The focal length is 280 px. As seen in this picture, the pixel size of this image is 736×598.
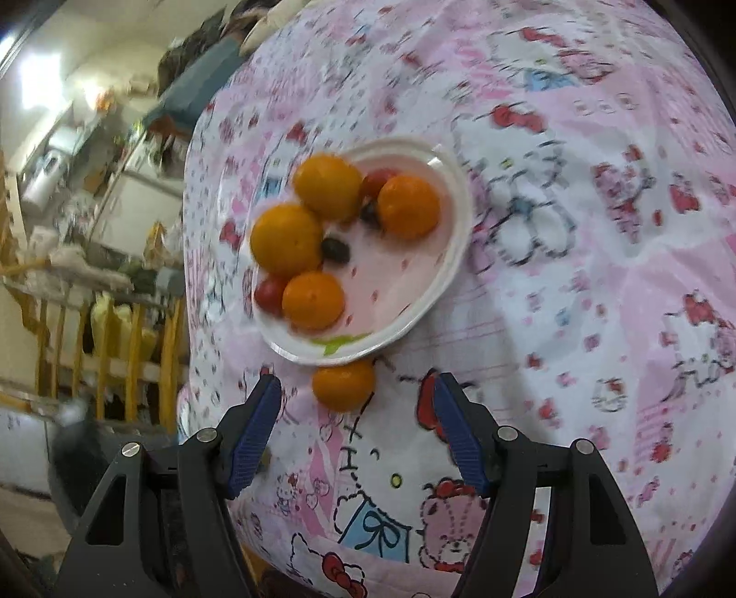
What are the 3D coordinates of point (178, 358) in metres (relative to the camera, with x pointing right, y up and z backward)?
(-0.940, -0.274, -1.273)

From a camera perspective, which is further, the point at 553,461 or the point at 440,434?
the point at 440,434

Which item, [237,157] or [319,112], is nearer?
[319,112]

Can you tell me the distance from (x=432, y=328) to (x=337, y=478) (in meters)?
0.122

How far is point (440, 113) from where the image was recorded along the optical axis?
0.643 feet

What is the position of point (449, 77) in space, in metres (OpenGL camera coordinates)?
(0.091, 0.225, -0.201)

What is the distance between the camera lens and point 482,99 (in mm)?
171

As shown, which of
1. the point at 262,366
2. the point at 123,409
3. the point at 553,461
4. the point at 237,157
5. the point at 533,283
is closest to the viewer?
the point at 553,461

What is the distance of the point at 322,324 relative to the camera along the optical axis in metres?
0.196

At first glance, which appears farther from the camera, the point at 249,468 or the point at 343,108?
the point at 343,108

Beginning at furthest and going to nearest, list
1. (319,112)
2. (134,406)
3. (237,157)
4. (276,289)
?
(134,406) → (237,157) → (319,112) → (276,289)

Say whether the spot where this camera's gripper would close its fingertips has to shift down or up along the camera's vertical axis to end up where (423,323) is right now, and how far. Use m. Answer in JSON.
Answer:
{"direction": "up", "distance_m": 0.026}

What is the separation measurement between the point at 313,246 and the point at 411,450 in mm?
164

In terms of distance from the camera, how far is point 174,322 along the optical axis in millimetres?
1300

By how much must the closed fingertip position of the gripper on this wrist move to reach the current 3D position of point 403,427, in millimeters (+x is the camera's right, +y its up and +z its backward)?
(28, -39, -34)

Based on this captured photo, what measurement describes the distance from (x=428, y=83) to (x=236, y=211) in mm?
272

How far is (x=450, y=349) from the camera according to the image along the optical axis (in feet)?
0.512

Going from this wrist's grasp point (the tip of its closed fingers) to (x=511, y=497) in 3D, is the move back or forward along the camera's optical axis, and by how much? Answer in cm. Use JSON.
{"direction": "back", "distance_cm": 8.0}

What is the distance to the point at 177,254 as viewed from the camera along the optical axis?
1695 mm

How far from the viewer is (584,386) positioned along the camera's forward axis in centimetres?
10.1

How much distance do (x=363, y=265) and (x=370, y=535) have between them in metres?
0.194

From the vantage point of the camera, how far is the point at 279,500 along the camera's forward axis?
0.187 meters

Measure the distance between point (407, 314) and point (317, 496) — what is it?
14.7 cm

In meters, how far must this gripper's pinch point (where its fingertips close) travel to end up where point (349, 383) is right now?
0.036

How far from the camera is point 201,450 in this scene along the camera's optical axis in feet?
0.215

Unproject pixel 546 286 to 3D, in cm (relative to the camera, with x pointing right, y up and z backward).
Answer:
(10.0, 1.0, -12.5)

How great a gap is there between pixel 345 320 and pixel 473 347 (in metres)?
0.094
